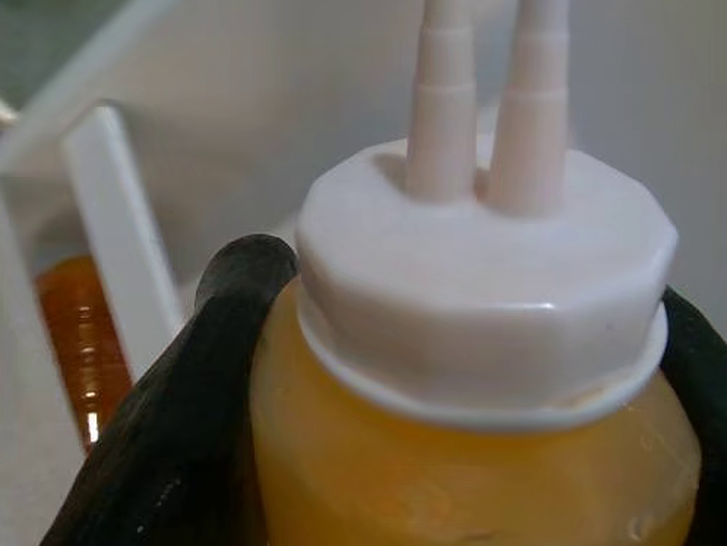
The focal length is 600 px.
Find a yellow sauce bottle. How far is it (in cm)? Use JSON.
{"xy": [436, 363], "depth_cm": 5.4}
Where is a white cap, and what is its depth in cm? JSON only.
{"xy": [486, 273], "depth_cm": 5.4}
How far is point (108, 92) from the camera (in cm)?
17.0
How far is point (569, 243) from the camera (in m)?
0.057
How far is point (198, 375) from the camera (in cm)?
6.0
